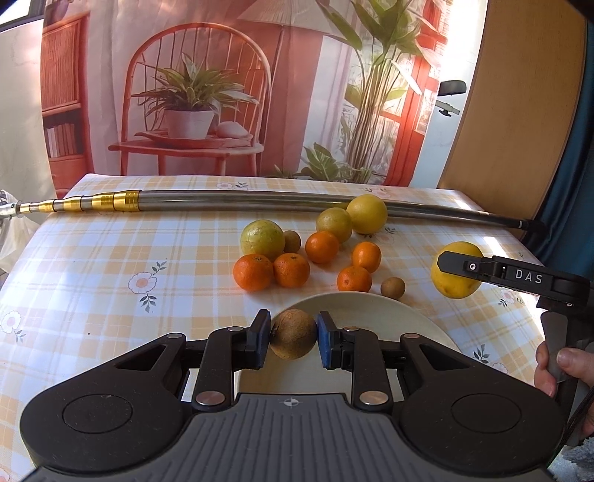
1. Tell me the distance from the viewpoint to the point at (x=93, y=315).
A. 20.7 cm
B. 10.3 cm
A
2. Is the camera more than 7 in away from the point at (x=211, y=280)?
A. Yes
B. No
A
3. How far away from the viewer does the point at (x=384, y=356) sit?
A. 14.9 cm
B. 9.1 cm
B
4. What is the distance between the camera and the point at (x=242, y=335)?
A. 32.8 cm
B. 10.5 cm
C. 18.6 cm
B
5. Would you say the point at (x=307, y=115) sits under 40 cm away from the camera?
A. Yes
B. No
B
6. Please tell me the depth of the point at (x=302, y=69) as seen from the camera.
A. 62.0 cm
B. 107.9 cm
A
